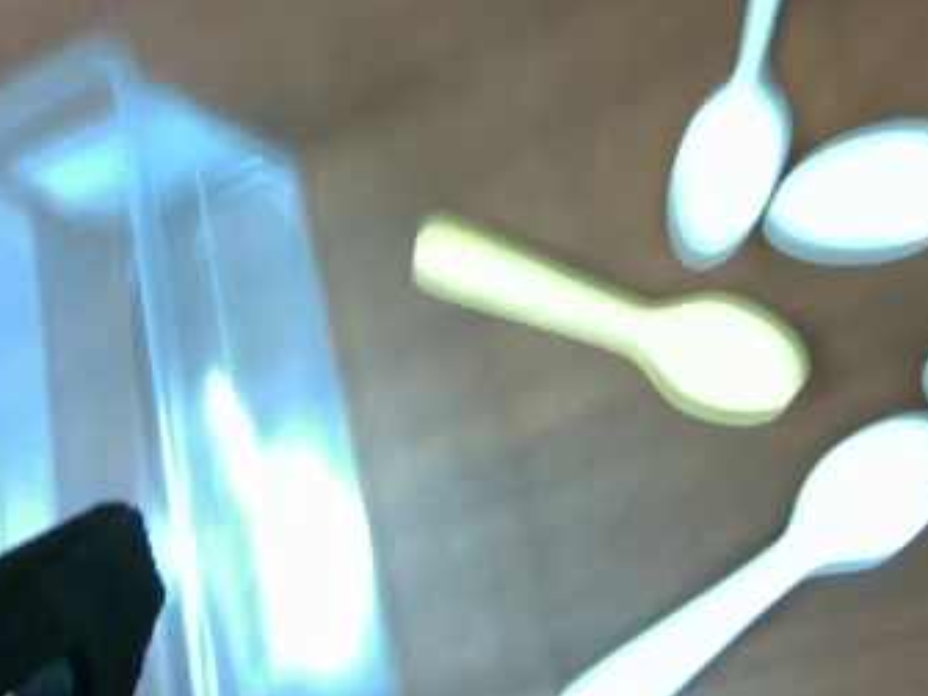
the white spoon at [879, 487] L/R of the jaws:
right
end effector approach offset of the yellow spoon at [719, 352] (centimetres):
18
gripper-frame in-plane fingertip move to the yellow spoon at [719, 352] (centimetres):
right: 4, down: 9
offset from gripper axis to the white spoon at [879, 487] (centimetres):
right: 9, down: 12
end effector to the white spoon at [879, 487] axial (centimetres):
15
